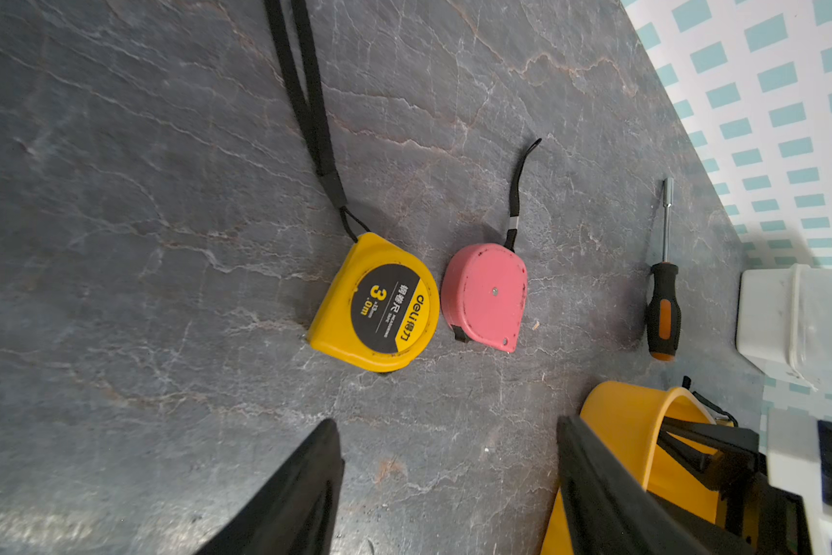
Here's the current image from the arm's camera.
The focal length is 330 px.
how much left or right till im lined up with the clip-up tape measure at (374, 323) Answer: left by 3.3cm
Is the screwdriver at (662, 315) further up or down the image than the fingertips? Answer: up
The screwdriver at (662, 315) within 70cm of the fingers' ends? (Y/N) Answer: Y
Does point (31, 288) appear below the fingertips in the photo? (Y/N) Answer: N
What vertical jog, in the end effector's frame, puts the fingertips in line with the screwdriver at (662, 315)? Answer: down by 11.8cm
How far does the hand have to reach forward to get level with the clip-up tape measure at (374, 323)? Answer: 5.9cm
